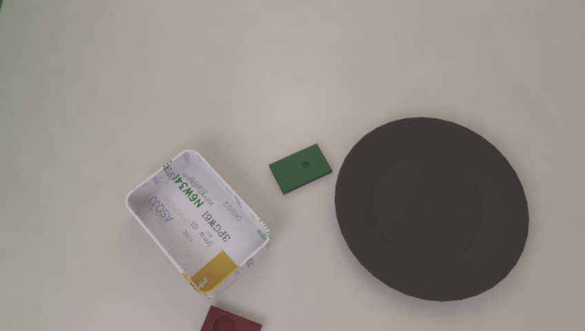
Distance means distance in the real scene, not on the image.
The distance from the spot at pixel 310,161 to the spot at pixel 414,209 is 162 millimetres.
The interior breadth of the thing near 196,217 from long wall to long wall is 112 millimetres.
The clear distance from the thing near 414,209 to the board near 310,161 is 15 millimetres.
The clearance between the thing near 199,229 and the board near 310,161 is 56 millimetres.
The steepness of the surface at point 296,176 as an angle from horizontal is 0 deg.
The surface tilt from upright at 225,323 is 90 deg.
